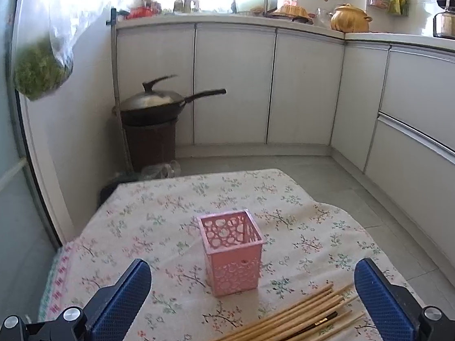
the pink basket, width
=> 7.2 centimeters
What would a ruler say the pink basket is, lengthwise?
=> 11.8 centimeters
